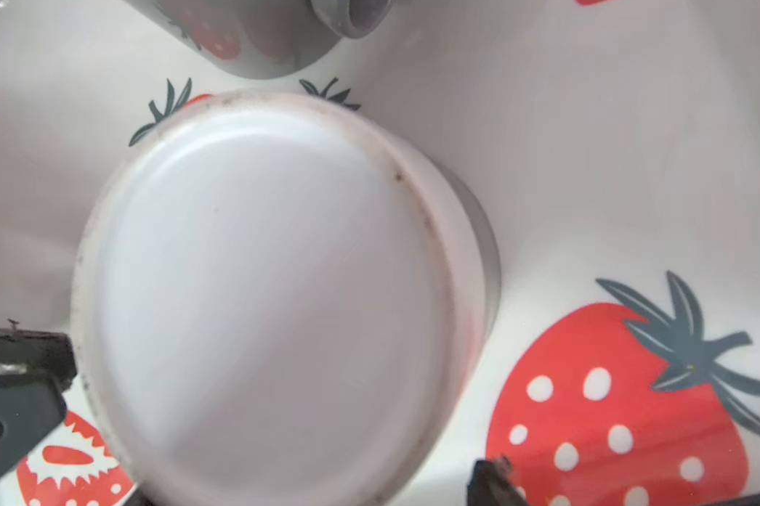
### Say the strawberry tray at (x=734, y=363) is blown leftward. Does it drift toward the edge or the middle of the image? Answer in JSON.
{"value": "the middle"}

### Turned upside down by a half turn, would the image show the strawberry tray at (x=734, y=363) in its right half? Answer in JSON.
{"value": "no"}

